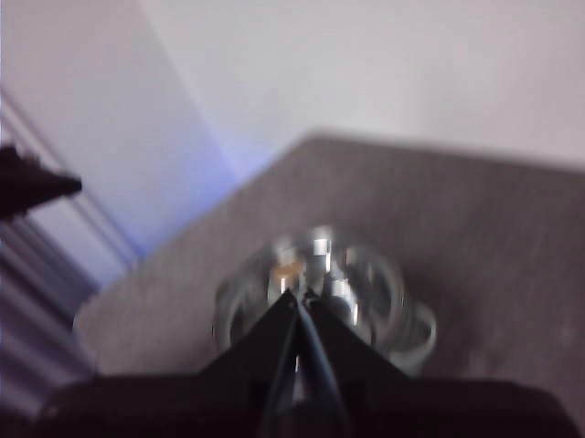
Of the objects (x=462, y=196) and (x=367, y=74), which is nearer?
(x=462, y=196)

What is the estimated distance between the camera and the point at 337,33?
879mm

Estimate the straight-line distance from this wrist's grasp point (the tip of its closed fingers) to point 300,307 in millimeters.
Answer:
21

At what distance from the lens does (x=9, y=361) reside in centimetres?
139.8

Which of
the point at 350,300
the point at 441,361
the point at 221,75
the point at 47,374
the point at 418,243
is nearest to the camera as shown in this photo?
the point at 441,361

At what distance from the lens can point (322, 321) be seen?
10.3 centimetres

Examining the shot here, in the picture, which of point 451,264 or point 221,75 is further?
point 221,75

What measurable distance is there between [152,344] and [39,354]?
3.359 ft

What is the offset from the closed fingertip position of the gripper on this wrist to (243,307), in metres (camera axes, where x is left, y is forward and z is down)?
(0.073, 0.406, 0.093)

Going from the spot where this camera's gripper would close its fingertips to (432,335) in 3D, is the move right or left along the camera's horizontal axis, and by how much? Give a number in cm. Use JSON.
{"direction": "right", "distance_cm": 13.7}

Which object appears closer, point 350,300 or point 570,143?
point 350,300

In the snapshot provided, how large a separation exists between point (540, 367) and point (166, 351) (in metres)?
0.548

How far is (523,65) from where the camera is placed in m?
0.663

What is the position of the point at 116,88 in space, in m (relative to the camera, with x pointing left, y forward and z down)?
(0.585, 1.323, -0.412)

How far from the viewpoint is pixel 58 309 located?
145.0cm

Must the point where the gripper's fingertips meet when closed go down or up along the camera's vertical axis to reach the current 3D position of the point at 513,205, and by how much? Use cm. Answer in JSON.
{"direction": "up", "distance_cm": 4.6}

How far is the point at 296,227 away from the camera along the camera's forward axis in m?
0.831

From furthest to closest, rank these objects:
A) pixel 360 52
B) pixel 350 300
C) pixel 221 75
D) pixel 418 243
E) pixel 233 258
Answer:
pixel 221 75 → pixel 360 52 → pixel 233 258 → pixel 418 243 → pixel 350 300

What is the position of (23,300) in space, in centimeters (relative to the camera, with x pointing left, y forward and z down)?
(91.6, 137.0, 27.6)

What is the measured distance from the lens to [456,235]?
67.5 centimetres

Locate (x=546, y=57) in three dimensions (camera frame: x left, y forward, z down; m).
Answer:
(-0.375, 0.630, -0.246)

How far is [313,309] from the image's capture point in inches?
4.38

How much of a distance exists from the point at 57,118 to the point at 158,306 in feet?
2.632

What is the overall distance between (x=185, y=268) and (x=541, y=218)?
651 millimetres

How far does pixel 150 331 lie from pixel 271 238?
281 mm

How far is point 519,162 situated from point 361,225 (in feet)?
1.020

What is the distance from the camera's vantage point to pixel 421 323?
0.460 m
